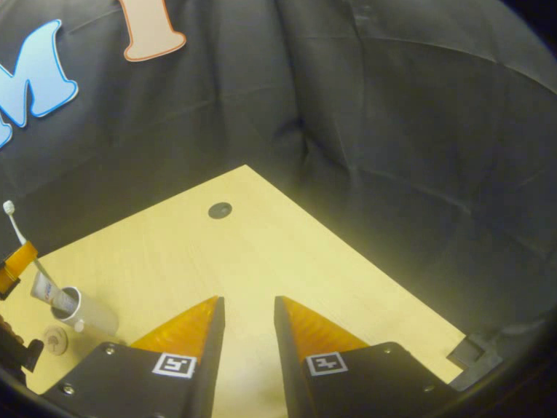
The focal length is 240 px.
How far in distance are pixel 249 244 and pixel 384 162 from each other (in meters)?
0.35

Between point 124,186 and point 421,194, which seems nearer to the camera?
point 421,194

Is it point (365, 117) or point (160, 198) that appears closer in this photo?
point (365, 117)

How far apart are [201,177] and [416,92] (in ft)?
1.96

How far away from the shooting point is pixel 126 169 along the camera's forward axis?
0.51m

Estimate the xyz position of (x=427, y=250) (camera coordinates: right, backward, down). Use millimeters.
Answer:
(355, -477, 107)

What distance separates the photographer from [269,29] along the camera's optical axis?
1.592ft

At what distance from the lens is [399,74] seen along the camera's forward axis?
35.3 cm

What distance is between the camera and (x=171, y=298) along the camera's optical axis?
34.2 cm

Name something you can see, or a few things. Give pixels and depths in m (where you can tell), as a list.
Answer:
- white cup (92, 315): 0.245 m
- small round coaster (56, 341)
- toothpaste tube (48, 288)
- wooden desktop (233, 253): 0.418 m
- toothbrush (16, 224)

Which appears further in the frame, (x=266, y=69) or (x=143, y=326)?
(x=266, y=69)

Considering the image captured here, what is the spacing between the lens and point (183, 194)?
59.0 centimetres

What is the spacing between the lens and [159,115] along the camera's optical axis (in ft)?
1.64

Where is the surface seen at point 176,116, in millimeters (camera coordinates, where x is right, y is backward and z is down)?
(-250, -529, -272)

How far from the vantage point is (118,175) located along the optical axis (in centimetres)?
50.7

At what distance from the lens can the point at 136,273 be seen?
0.39 meters

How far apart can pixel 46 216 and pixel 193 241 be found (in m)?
0.46

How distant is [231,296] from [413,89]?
526 millimetres
